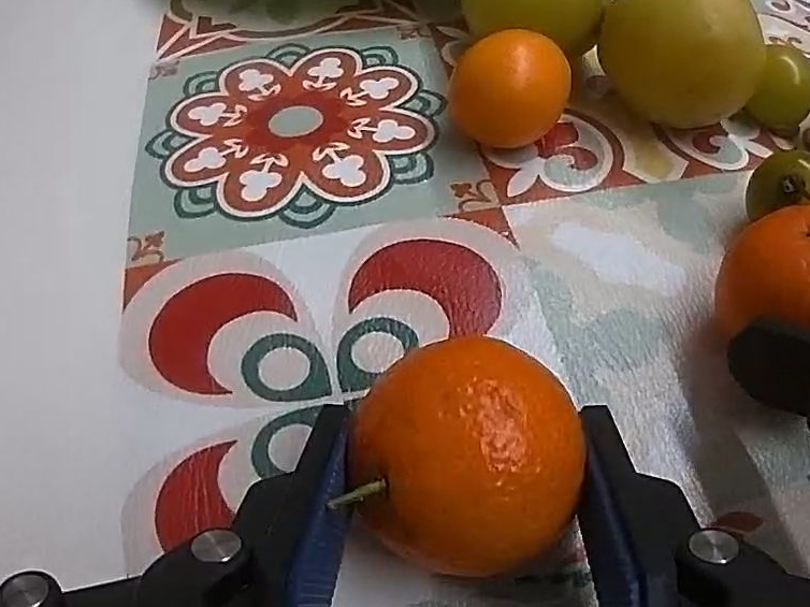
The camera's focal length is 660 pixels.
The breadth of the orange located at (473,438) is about 38 millimeters.
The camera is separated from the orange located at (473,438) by 96 millimeters.
